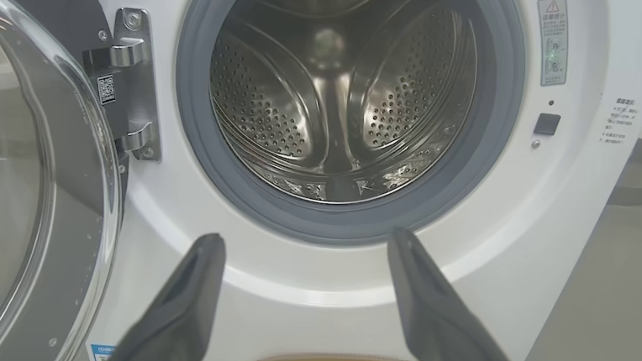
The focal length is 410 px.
For this image, determine the depth of the spot at (255, 185).
The depth is 439 mm.
For this image, determine the depth of the spot at (628, 256).
The depth is 1041 mm.
For this image, determine the depth of the spot at (134, 28).
The depth is 335 mm.
For this image, determine the depth of the spot at (61, 300).
The depth is 305 mm.
